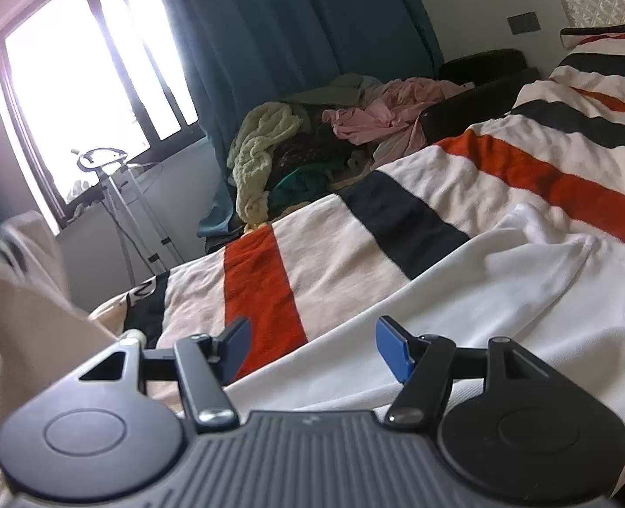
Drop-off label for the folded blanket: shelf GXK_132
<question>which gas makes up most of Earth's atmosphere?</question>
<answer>Nitrogen</answer>
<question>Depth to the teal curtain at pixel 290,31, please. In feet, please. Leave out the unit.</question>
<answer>4.4</answer>
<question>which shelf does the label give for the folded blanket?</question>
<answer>GXK_132</answer>
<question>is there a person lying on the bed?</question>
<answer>No, nobody there</answer>
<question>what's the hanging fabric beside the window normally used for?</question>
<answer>Blocking light and giving privacy</answer>
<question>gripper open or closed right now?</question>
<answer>The gripper is open, with its fingers apart.</answer>
